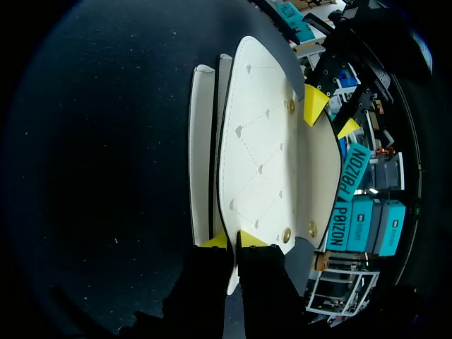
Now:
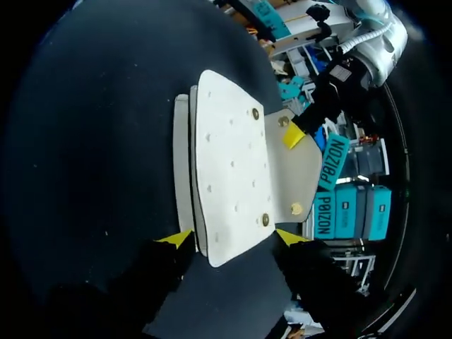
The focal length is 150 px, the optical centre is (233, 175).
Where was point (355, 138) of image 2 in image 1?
[372, 149]
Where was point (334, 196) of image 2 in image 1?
[351, 207]
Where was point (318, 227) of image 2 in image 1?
[332, 238]
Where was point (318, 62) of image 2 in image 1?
hidden
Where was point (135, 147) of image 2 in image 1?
[167, 125]
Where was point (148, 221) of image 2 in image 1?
[175, 228]
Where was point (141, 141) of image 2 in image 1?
[175, 118]
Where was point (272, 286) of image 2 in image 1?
hidden
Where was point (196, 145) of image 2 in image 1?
moved
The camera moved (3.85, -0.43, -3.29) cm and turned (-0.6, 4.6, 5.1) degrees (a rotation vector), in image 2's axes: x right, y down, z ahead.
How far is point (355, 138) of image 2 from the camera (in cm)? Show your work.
Same point in image 1: (372, 149)
Lens distortion: too large to triangulate
Depth ≈ 181.8 cm
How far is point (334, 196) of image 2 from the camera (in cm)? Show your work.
Same point in image 1: (351, 207)
Lens distortion: too large to triangulate
Depth ≈ 80.6 cm
